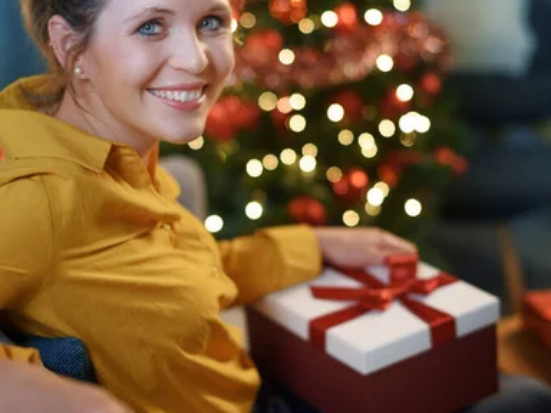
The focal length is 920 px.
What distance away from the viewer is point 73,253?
0.97 metres

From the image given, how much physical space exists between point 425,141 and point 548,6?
966 mm

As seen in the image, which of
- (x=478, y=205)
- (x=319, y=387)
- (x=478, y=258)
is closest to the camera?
(x=319, y=387)

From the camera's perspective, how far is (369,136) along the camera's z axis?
269 cm

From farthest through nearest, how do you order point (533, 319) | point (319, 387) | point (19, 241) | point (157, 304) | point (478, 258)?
point (478, 258)
point (533, 319)
point (319, 387)
point (157, 304)
point (19, 241)

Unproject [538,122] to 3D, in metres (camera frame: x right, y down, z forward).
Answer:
(0.91, -0.29, 3.21)

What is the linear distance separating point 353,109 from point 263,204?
0.40m

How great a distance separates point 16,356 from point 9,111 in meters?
0.34

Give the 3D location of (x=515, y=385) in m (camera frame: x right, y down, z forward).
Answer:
(0.37, 0.27, 1.43)

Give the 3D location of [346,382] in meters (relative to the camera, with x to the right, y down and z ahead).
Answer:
(0.10, 0.24, 1.29)

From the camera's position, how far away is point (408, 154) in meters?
2.76

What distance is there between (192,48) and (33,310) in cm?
34

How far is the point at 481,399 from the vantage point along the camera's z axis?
4.57ft

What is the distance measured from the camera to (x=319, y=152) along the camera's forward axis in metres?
2.69

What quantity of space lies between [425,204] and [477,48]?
0.82 meters

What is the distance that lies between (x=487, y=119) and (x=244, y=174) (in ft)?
3.36

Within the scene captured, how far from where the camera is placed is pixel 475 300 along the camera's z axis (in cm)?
136

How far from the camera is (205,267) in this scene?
1.20 meters

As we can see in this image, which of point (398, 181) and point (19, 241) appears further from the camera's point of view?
point (398, 181)

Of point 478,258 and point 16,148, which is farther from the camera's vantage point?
point 478,258

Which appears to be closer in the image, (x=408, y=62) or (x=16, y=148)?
(x=16, y=148)

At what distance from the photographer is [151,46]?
1024 millimetres

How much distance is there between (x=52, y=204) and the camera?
3.06 feet
